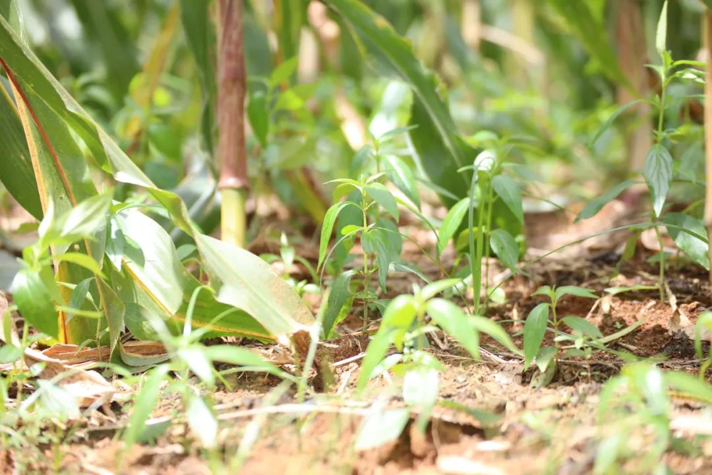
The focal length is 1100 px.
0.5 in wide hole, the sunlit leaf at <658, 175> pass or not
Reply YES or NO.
NO
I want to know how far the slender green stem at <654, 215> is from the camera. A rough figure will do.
That's 39 in.
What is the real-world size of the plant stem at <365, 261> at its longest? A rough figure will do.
5 in end to end.
